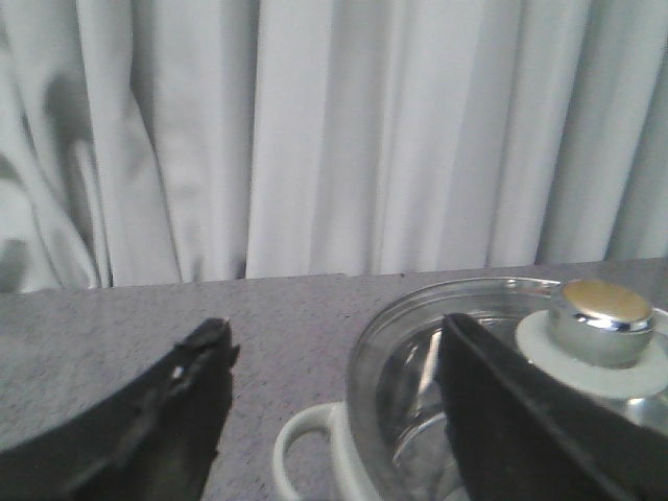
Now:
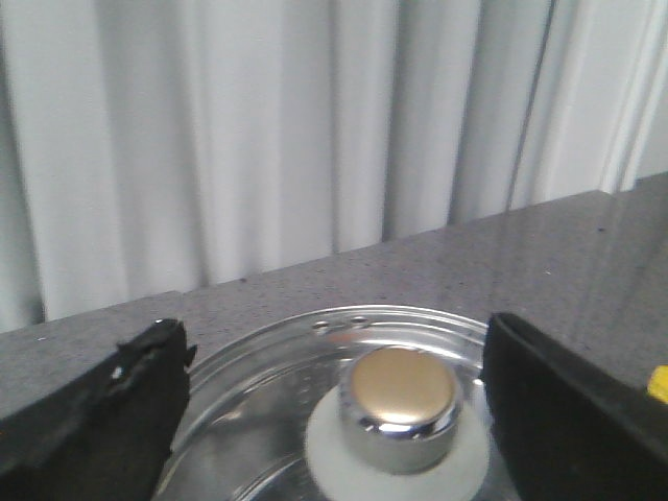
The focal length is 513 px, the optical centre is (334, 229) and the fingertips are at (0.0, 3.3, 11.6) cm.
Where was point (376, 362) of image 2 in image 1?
[583, 286]
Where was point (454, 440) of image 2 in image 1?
[642, 355]
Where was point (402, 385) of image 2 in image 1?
[605, 301]
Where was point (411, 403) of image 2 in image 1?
[613, 312]
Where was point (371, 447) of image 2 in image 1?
[578, 337]
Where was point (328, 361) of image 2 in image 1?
[513, 316]
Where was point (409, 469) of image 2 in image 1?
[605, 362]
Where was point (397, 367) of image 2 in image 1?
[600, 291]
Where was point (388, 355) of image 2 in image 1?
[592, 285]
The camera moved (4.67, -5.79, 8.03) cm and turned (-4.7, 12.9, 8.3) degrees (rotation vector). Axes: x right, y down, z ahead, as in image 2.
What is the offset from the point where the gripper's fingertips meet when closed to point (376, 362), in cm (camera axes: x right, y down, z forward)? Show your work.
Match in image 1: (583, 286)
Lens distortion: small
Without the rotation = (583, 286) rotated by (4.7, -12.9, -8.3) degrees = (454, 215)
Shift in y = 215 - 362 = -147 px
Pixels from centre = 215 - 229 = -14 px
Depth = (focal length * move down - pixels from centre * move ahead) / shift = (513 * (-5.79) - (-14) * 8.03) / (-147) = (-2970.27 - (-112.42)) / (-147) = -2857.85 / (-147) = 19.4 cm
Right of the camera = (x - centre x) * depth / focal length = (376 - 334) * 19.4 / 513 = 1.6 cm
Down from the camera = (y - centre y) * depth / focal length = (362 - 229) * 19.4 / 513 = 5.0 cm
From the fingertips = (right, down, depth) - fingertips = (1.6, 5.0, 19.4) - (0.0, 3.3, 11.6) = (1.6, 1.7, 7.8) cm
If I closed now, would that point be between the fingertips? no
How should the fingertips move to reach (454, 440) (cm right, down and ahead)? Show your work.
Match in image 1: (642, 355)
Lens distortion: small
Without the rotation = (642, 355) rotated by (4.7, -12.9, -8.3) degrees = (509, 268)
Shift in y = 268 - 440 = -172 px
Pixels from centre = 268 - 229 = 39 px
Depth = (focal length * move down - pixels from centre * move ahead) / shift = (513 * (-5.79) - 39 * 8.03) / (-172) = (-2970.27 - 313.17) / (-172) = -3283.44 / (-172) = 19.1 cm
Right of the camera = (x - centre x) * depth / focal length = (454 - 334) * 19.1 / 513 = 4.5 cm
Down from the camera = (y - centre y) * depth / focal length = (440 - 229) * 19.1 / 513 = 7.9 cm
From the fingertips = (right, down, depth) - fingertips = (4.5, 7.9, 19.1) - (0.0, 3.3, 11.6) = (4.5, 4.6, 7.5) cm
If I closed now, would that point be between the fingertips? no
